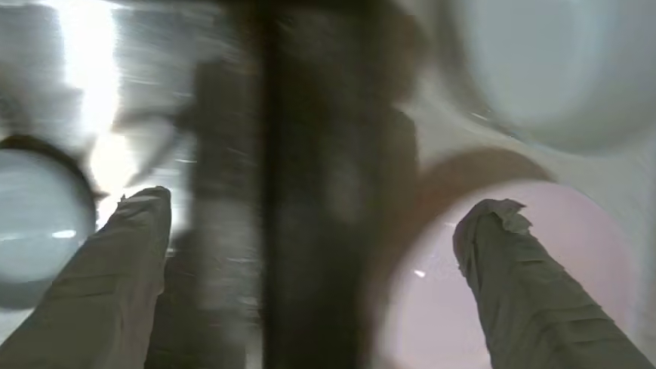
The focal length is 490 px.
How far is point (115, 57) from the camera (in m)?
0.41
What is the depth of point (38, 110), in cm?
40.5
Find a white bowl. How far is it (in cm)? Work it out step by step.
Position in the image: (13, 202)
Edge pixels: (13, 150), (13, 306)
Apparent size = 306 - 150 = 156 px
Actual size ≈ 13.5 cm
Distance from the camera = focal length × actual size / apparent size = 490 × 13.5 / 156 = 42.4 cm
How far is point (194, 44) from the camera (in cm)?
42.4
